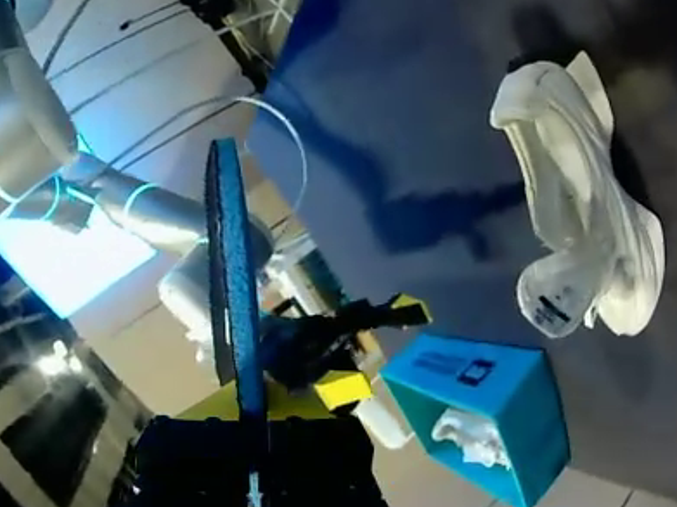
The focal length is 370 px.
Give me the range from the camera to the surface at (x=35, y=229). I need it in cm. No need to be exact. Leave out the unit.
121
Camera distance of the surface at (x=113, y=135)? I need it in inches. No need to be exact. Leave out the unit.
71
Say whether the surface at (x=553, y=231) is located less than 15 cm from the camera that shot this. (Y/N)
N
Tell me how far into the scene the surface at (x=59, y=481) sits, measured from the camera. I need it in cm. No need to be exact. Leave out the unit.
308
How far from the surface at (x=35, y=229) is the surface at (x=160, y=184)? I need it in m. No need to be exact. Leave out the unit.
0.86
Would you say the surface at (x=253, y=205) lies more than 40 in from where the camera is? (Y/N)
Y
